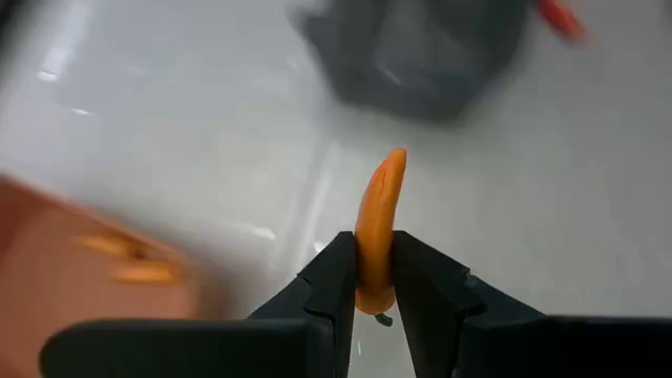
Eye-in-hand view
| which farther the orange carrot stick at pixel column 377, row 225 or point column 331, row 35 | point column 331, row 35 |
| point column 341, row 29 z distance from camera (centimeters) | 29.0 |
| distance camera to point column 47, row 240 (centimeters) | 26.9 |
